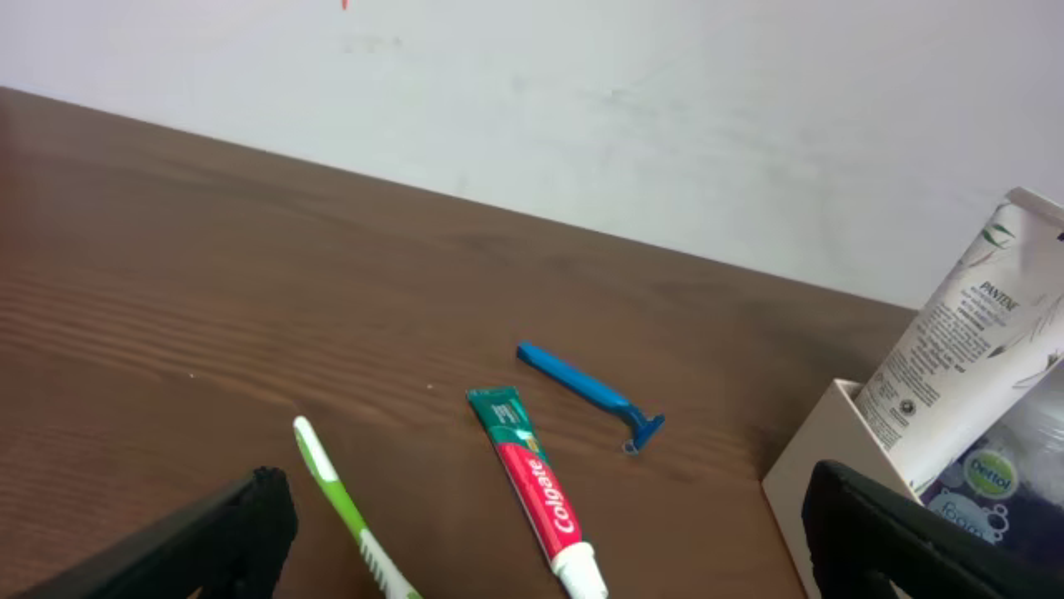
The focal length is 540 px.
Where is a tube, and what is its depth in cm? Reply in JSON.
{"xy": [496, 401], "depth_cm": 33.4}
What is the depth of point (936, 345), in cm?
25.3
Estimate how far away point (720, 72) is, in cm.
52.6
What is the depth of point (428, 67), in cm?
53.7
